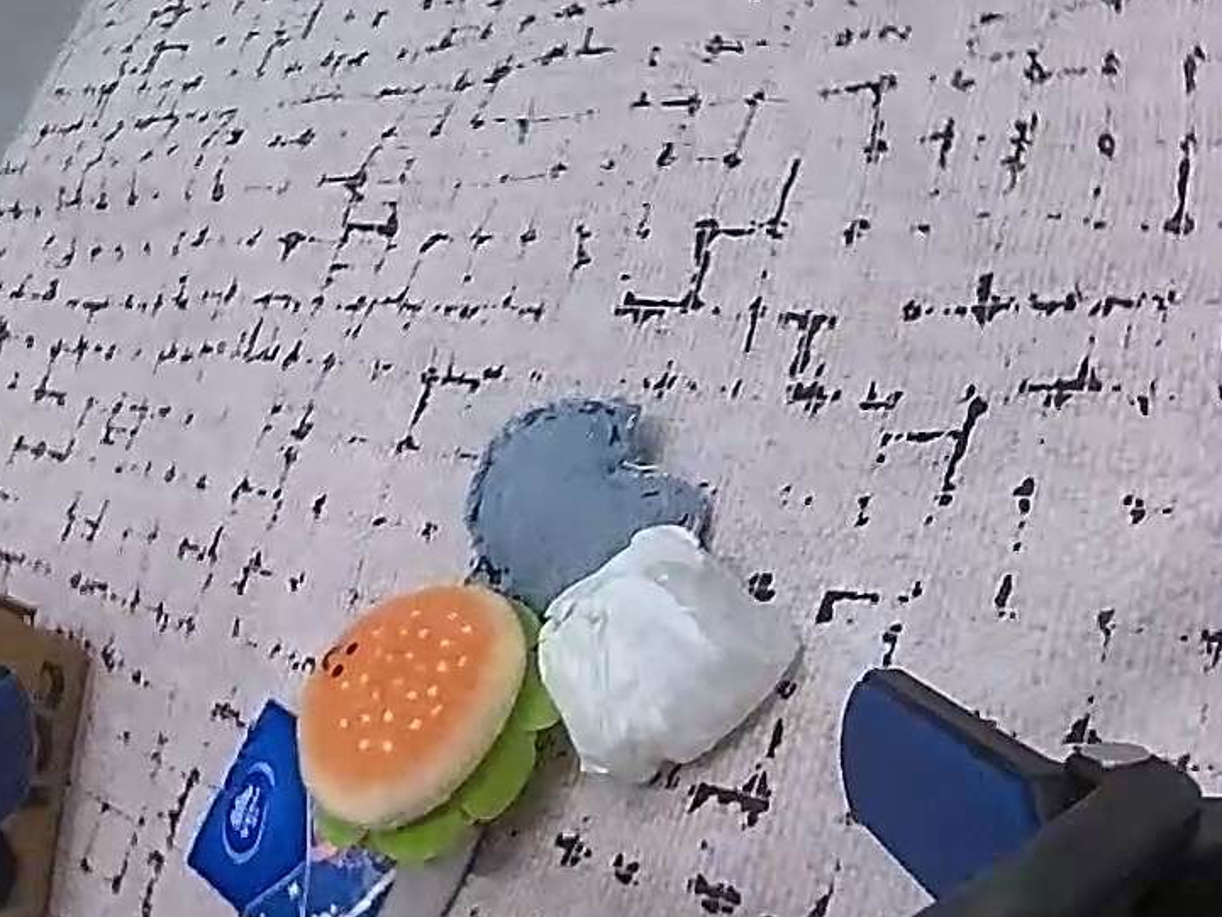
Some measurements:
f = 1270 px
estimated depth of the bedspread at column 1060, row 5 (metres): 0.261
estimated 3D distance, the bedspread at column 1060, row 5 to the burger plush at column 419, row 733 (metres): 0.215
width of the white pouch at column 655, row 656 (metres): 0.042
